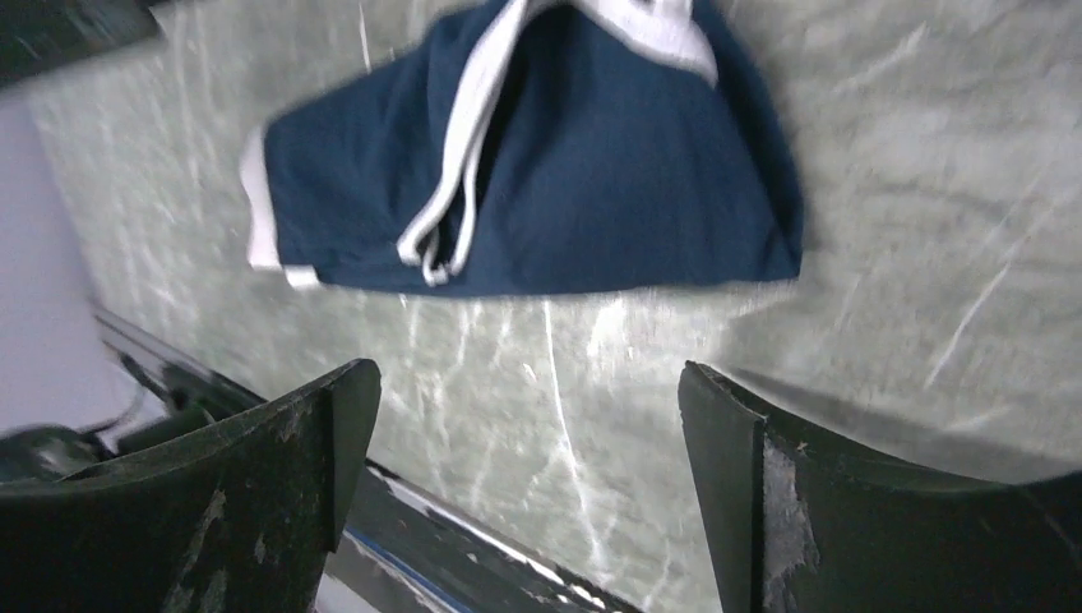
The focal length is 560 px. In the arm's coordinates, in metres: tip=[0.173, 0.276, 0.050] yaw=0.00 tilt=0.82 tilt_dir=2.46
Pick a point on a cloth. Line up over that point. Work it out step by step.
Cloth: at (554, 158)
Where the gripper would land: (611, 326)
Offset right in the picture ≈ -0.010 m
Offset up in the picture ≈ 0.053 m
Picture right, in the arm's axes = (cos(yaw), sin(yaw)) = (cos(0.00), sin(0.00)) = (1.000, 0.000)
Picture up, in the arm's axes = (-sin(yaw), cos(yaw)) = (0.000, 1.000)
Move = offset right × picture right + offset up × picture up = -0.010 × (1.000, 0.000) + 0.053 × (0.000, 1.000) = (-0.010, 0.053) m
New position = tip + move = (0.173, 0.276) + (-0.010, 0.053) = (0.163, 0.329) m
Distance to move = √((-0.010)² + 0.053²) = 0.054 m
Lined up before moving (within 0.02 m)? 0.054 ≥ 0.02, so no
